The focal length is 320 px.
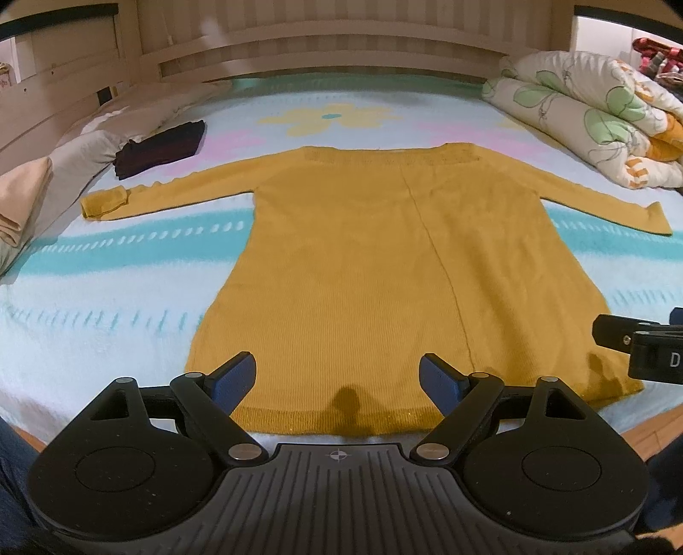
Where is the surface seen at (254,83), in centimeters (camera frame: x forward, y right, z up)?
(100.8, -33.4, 76.7)

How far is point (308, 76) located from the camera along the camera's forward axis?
101.6 centimetres

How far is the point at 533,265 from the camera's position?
11.46 inches

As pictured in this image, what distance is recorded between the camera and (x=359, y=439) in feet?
0.595

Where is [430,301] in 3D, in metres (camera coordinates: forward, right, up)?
(0.262, 0.073, -0.013)

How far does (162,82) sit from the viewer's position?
3.215 feet

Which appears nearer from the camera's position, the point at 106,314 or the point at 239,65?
the point at 106,314

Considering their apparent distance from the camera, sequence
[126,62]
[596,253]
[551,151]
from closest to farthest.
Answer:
[596,253], [551,151], [126,62]

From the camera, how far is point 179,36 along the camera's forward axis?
865mm

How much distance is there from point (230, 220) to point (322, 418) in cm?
26.0

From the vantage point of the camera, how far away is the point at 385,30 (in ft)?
3.037

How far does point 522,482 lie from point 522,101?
93.5 centimetres

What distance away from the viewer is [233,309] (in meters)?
0.254

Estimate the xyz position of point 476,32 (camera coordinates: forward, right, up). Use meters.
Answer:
(0.912, 0.548, 1.040)

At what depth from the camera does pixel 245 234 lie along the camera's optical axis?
0.335 m

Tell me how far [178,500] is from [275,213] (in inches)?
13.45

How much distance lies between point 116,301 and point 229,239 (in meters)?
0.140

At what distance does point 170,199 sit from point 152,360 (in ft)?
0.896

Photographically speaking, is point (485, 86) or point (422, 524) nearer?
point (422, 524)

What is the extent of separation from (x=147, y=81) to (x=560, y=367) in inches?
59.66

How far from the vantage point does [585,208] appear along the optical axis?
378mm

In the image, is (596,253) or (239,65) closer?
(596,253)

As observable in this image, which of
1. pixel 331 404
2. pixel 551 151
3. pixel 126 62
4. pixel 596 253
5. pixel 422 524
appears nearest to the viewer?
pixel 422 524
